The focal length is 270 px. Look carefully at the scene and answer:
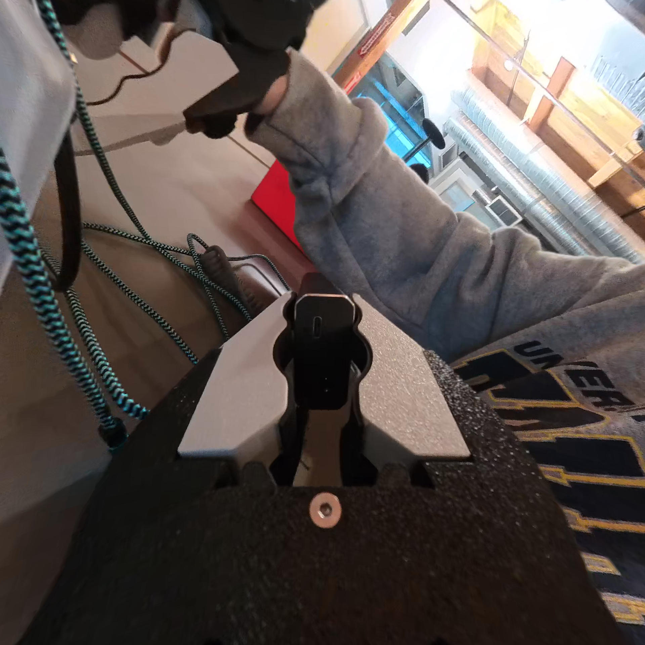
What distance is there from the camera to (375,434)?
0.226 feet

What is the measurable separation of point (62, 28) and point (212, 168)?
0.812 ft

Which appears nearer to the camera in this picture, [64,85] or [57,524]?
[64,85]

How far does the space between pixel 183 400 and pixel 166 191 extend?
0.24 m

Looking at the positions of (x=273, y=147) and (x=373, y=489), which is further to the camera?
(x=273, y=147)

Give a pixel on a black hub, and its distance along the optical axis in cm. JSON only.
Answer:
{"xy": [323, 343], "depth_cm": 11.1}

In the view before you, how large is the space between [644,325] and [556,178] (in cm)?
496.5

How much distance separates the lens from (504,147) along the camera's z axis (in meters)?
4.08

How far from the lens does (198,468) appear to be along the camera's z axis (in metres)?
0.06

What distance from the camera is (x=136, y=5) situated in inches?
5.47

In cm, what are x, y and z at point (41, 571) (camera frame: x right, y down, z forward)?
(-7.9, 6.9, 7.6)

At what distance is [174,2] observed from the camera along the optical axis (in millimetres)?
150

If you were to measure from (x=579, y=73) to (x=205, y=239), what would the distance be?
4969 mm

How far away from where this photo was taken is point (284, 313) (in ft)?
0.37

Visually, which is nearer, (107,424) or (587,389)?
(107,424)

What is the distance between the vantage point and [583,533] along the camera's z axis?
156 millimetres

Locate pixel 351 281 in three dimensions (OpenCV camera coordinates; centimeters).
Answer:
(3.3, -4.6, 29.9)

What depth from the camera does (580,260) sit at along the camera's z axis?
26.8cm
